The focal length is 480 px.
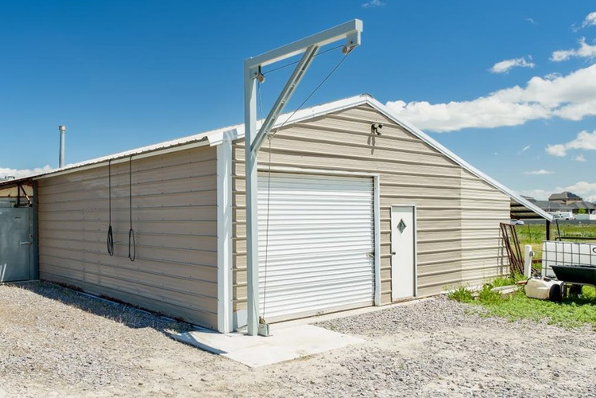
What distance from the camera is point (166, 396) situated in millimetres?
4213

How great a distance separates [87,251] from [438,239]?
280 inches

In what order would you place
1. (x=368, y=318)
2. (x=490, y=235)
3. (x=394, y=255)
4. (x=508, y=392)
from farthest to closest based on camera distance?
(x=490, y=235)
(x=394, y=255)
(x=368, y=318)
(x=508, y=392)

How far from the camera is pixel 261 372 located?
16.2 ft

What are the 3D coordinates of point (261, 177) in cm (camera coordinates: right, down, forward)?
(-53, -31, 698)

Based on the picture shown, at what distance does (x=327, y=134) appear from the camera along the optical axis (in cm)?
783

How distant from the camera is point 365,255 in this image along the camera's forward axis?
8.37 m

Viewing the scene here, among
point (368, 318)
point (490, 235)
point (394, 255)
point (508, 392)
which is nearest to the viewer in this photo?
point (508, 392)

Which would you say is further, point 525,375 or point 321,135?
point 321,135

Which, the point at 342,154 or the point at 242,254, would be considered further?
the point at 342,154

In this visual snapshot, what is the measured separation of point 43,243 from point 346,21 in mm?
9698

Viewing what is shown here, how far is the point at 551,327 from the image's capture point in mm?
7027

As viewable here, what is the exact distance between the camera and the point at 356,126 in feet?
27.1

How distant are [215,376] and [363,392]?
150 cm

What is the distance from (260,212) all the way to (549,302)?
5.60 meters

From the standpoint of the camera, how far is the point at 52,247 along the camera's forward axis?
439 inches

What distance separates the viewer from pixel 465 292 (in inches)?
364

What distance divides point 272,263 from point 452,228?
4.70 metres

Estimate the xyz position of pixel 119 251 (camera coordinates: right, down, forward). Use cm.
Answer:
(-328, 97, 874)

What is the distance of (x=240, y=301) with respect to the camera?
6540mm

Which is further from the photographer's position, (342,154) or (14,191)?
(14,191)

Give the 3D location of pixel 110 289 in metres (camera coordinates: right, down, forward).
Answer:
(-3.59, 1.72, 9.04)

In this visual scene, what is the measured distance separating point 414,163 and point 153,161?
190 inches
